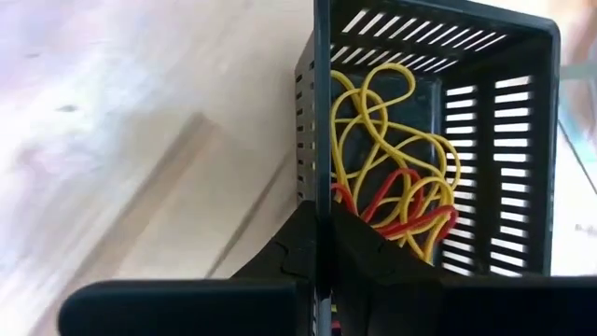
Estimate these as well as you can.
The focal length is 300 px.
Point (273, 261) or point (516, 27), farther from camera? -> Point (516, 27) sits farther back.
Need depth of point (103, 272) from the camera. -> It's roughly 11.8 centimetres from the lens.
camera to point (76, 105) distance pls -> 10.9 centimetres from the camera.
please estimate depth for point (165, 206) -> Depth: 12.5 centimetres.
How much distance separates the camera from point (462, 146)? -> 15.4 centimetres.
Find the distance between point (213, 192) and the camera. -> I'd say 13.3 centimetres.
